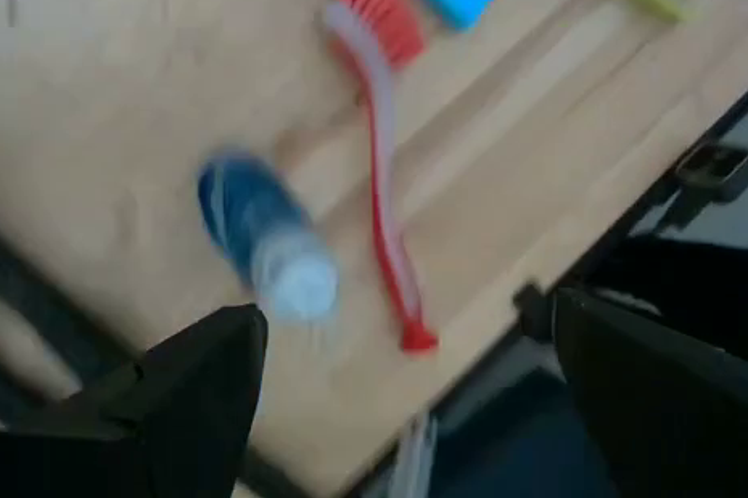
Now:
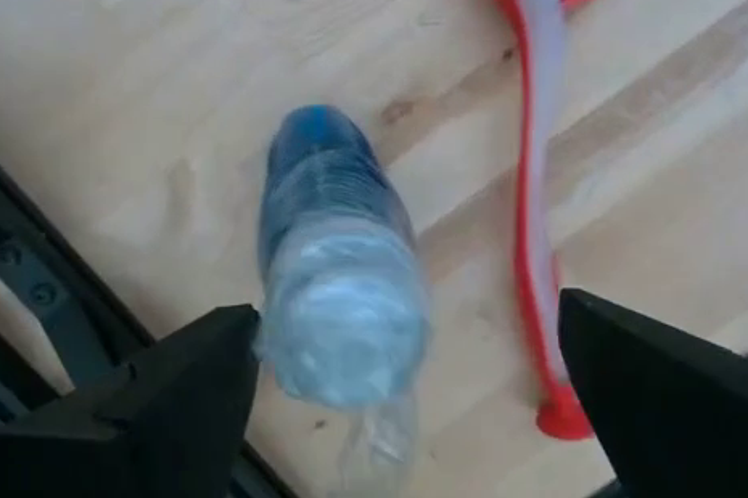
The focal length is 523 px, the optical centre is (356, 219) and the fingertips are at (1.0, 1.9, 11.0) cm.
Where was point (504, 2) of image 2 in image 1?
[353, 65]
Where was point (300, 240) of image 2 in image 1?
[268, 244]
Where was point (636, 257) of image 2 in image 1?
[452, 229]
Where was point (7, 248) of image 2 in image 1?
out of view
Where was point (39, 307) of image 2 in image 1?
[30, 316]
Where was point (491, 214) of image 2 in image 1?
[356, 208]
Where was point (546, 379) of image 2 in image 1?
[403, 318]
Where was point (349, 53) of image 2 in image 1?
[248, 105]
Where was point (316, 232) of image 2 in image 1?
[276, 239]
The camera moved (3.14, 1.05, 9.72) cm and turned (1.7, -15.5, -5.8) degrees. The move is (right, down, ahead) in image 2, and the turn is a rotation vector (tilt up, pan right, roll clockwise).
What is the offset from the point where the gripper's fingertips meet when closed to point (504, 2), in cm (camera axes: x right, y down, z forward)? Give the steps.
In image 1: (353, 65)
Lens distortion: small
Corrected for the turn = (353, 65) rotated by (-1.7, 15.5, 5.8) degrees = (513, 84)
Shift in y = 84 - 2 = 82 px
Pixels from centre = 84 - 219 = -135 px
Depth = (focal length * move down - pixels from centre * move ahead) / shift = (523 * 1.05 - (-135) * 9.72) / 82 = (549.15 - (-1312.2)) / 82 = 1861.35 / 82 = 22.7 cm
Right of the camera = (x - centre x) * depth / focal length = (504 - 356) * 22.7 / 523 = 6.4 cm
Down from the camera = (y - centre y) * depth / focal length = (2 - 219) * 22.7 / 523 = -9.4 cm
Offset = (right, down, depth) - fingertips = (6.4, -9.4, 22.7) - (1.0, 1.9, 11.0) = (5.4, -11.3, 11.7) cm
Is that point where the fingertips would close? no
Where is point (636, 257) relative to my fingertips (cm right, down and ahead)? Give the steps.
In image 1: (452, 229)
Lens distortion: small, but the shift is too small to rely on once the turn is undone
Estimated depth ~ 26.1 cm
Right of the camera = (x - centre x) * depth / focal length = (636 - 356) * 26.1 / 523 = 14.0 cm
Down from the camera = (y - centre y) * depth / focal length = (257 - 219) * 26.1 / 523 = 1.9 cm
Offset = (right, down, depth) - fingertips = (14.0, 1.9, 26.1) - (1.0, 1.9, 11.0) = (13.0, 0.0, 15.1) cm
Is that point where the fingertips would close? no
